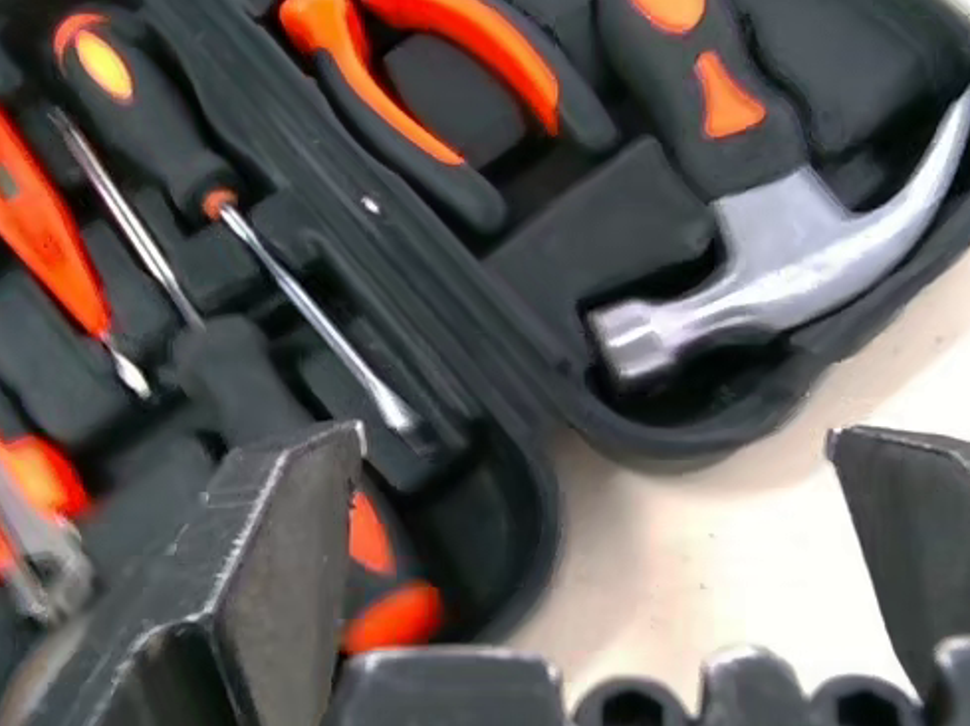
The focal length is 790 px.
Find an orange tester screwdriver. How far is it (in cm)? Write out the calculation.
Location: (2, 171)
Edges: (18, 256), (72, 220)
Size in the image = √((72 - 18)² + (256 - 220)²) = 65 px
Real size ≈ 1.6 cm
Depth = focal length × real size / size in the image = 790 × 1.6 / 65 = 19.4 cm
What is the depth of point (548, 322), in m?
0.175
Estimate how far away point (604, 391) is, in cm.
17.5
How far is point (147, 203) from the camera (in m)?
0.202
